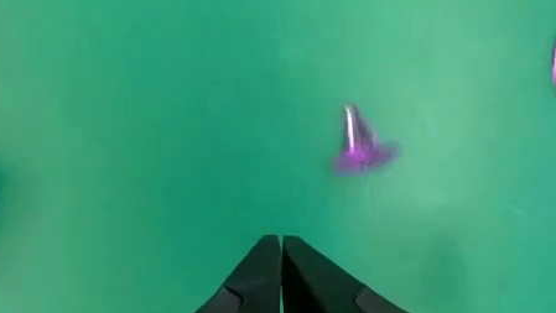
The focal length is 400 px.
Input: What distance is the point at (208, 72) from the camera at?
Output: 0.149 m
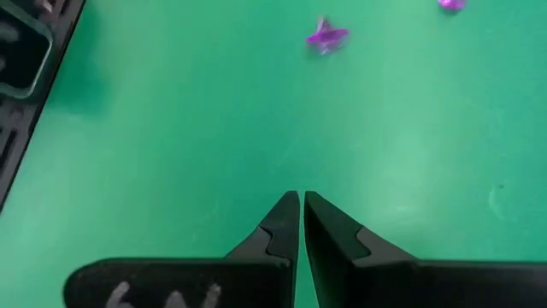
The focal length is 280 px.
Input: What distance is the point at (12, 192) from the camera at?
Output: 0.166 m
